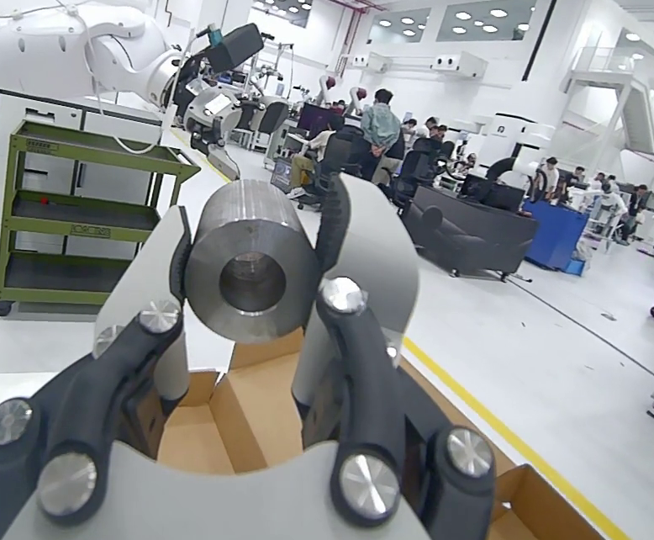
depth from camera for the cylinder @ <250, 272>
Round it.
about 11 cm
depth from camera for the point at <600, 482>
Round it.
about 192 cm
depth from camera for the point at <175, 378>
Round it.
about 9 cm
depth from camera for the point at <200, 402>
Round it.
about 66 cm
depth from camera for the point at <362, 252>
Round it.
about 10 cm
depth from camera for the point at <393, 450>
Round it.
about 7 cm
